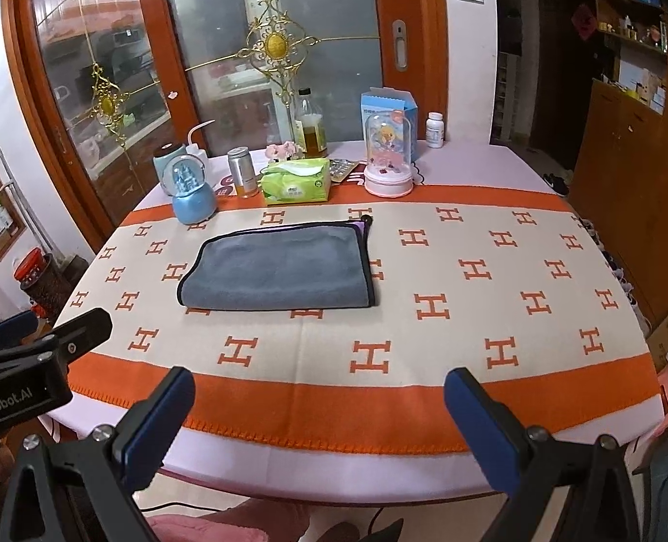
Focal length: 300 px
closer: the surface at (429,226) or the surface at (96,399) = surface at (96,399)
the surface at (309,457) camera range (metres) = 0.272
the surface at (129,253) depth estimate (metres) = 0.565
